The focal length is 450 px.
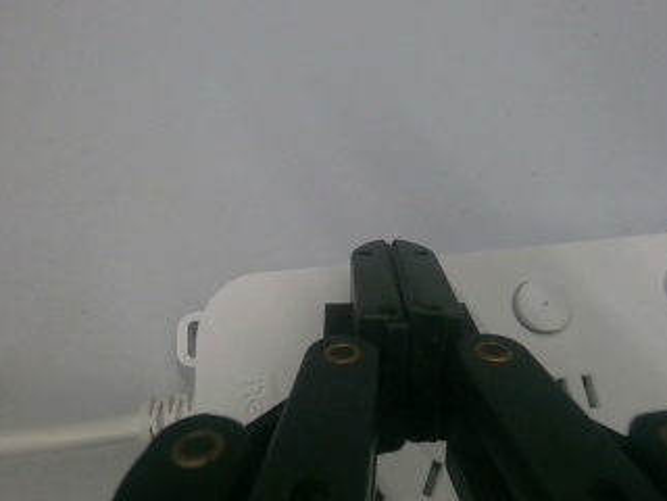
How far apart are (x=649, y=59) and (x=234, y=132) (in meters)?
0.171

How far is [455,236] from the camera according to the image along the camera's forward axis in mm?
155

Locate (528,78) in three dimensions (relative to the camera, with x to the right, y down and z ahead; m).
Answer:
(0.078, -0.069, 0.179)

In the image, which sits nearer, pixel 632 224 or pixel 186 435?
pixel 186 435

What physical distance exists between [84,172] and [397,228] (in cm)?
11.3

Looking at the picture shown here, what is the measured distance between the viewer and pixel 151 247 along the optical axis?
152 mm

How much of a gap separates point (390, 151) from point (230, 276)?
7.3 centimetres

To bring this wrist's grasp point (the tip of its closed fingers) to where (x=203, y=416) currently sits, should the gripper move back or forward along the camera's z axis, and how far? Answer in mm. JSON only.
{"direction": "back", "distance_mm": 52}

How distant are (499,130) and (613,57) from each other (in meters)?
0.064

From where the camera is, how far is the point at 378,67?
0.180 m

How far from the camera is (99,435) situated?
111 mm

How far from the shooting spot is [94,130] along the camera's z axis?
0.168m

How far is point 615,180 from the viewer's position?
0.164 m

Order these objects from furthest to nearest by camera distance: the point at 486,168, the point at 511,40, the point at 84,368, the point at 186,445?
the point at 511,40 > the point at 486,168 > the point at 84,368 > the point at 186,445

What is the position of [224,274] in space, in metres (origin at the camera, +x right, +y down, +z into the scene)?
(-0.036, 0.008, 0.149)

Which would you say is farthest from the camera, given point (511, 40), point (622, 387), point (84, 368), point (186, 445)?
point (511, 40)

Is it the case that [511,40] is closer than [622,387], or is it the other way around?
[622,387]

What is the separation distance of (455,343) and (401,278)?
0.67 inches

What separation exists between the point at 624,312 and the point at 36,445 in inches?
5.87

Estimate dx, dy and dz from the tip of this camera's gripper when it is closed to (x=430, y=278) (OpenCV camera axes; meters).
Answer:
(0.008, -0.001, -0.028)

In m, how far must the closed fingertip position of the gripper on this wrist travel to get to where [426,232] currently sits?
0.050

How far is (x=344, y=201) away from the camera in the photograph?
0.159m

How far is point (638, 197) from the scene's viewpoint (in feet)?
0.529

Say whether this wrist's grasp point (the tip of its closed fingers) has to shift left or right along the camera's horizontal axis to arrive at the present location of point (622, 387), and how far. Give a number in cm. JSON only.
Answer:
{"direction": "right", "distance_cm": 5.9}

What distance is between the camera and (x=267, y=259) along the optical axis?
151 millimetres

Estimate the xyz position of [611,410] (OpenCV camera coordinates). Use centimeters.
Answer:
(6.6, 3.8, 10.6)

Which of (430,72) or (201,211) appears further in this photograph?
(430,72)
